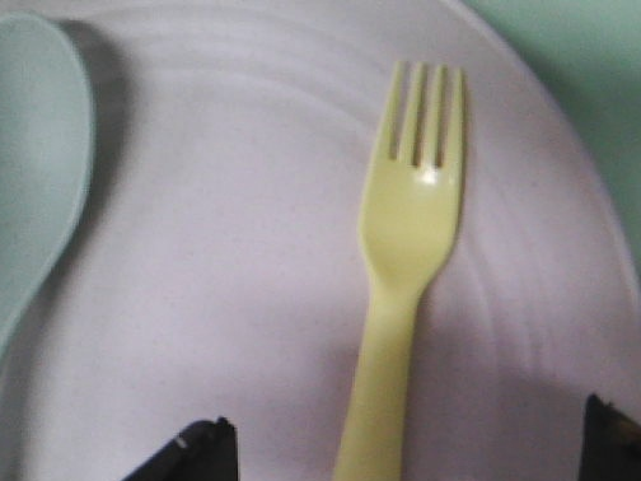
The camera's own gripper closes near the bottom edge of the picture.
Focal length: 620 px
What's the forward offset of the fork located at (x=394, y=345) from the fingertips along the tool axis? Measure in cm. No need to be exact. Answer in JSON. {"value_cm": 5}
